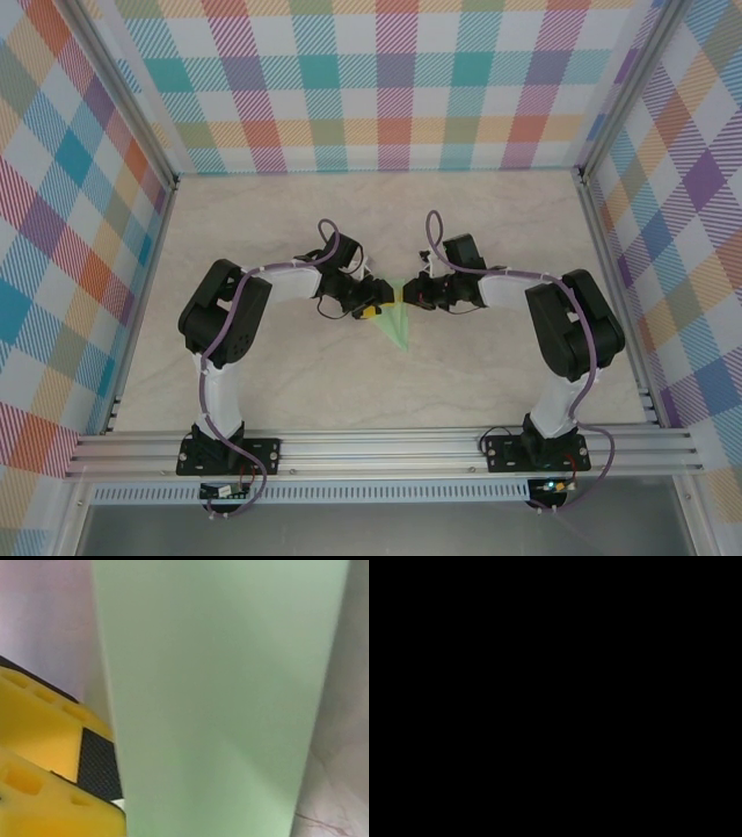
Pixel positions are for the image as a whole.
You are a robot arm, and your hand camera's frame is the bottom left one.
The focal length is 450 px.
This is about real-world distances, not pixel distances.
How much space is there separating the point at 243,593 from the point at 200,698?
0.032 m

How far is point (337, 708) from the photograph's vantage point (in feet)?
0.345

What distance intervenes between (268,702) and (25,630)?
126 mm

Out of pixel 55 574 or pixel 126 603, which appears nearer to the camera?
pixel 126 603

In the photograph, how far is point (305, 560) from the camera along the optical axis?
0.342 feet

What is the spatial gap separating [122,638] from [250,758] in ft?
0.203

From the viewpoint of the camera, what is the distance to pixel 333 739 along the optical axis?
10.6 centimetres

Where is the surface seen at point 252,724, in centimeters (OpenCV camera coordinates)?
(1.7, 0.7, 12.0)

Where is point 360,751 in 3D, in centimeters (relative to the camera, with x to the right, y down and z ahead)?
(3.7, 1.1, 10.3)

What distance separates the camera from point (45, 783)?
3.91 inches

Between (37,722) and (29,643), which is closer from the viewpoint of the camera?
(37,722)

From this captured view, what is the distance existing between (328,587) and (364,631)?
0.012m

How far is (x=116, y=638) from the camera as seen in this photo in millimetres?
155

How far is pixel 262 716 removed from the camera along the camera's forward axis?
117 millimetres

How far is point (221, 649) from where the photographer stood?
125 mm

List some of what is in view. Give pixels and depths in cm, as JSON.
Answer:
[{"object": "paper", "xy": [218, 670], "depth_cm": 12.6}]

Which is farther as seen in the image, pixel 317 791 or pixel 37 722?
pixel 37 722

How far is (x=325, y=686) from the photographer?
0.348ft
